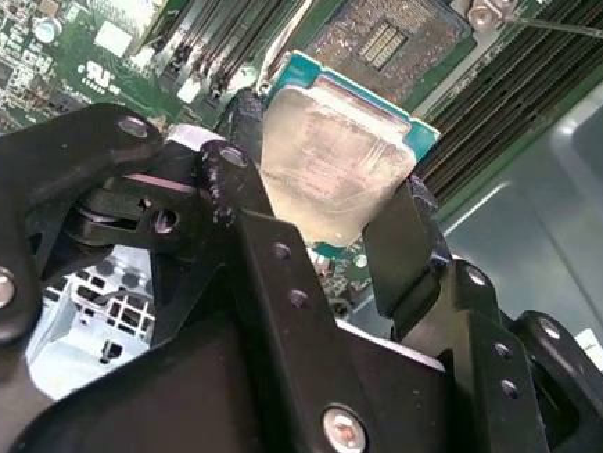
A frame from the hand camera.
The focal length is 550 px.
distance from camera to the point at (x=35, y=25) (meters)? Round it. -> 0.23 m from the camera.
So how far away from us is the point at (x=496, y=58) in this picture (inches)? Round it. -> Roughly 9 in from the viewpoint.
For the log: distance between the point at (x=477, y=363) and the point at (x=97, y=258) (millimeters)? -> The distance is about 68 mm.
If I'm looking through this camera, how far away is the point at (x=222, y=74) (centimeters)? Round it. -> It's about 24 cm away.
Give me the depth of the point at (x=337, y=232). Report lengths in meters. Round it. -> The point at (x=337, y=232) sits about 0.16 m away.
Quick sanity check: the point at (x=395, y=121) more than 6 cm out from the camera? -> yes
